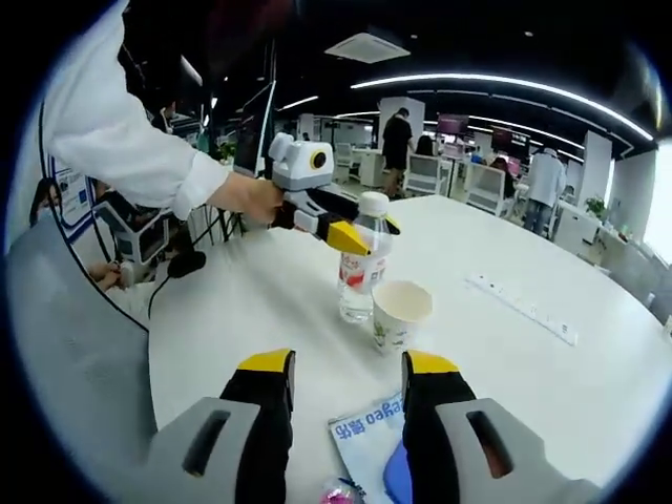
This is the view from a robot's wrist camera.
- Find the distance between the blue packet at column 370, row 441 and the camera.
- 15 cm
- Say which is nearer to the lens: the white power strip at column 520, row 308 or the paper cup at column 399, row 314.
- The paper cup
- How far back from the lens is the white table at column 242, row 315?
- 31 cm
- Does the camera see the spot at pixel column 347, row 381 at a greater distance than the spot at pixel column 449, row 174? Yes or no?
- No
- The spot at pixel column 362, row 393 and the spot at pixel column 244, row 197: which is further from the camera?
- The spot at pixel column 244, row 197
